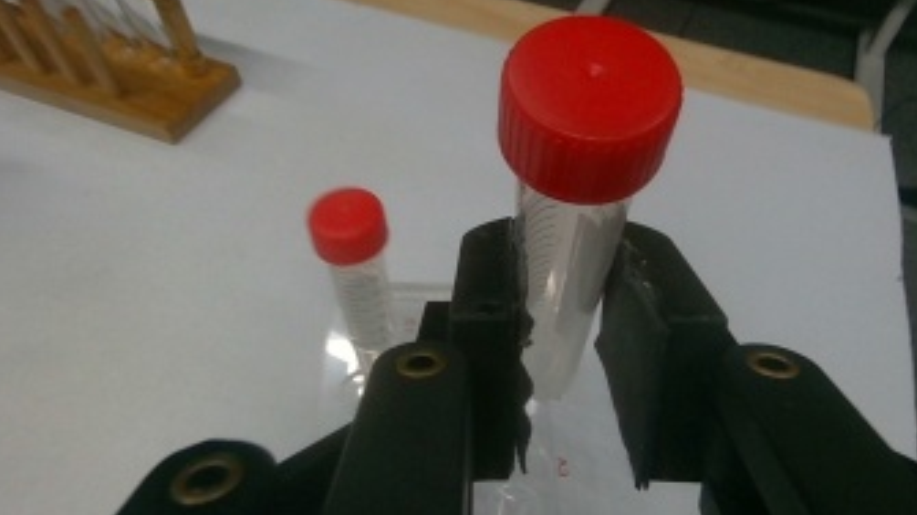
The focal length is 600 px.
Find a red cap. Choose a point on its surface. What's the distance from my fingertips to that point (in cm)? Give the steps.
Where the fingertips would meet: pixel (549, 275), depth ≈ 11.2 cm
Red cap: pixel (589, 83), depth ≈ 5.7 cm
Ahead = object depth - fingertip depth = 5.7 - 11.2 = -5.5 cm
Right of the fingertips ≈ -0.1 cm
Down from the fingertips ≈ -2.2 cm
Straight-line distance = √(ahead² + right² + down²) = √((-5.5)² + (-0.1)² + (-2.2)²) = 5.9 cm
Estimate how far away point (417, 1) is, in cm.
51.6
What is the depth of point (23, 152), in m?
0.347
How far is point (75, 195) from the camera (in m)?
0.327
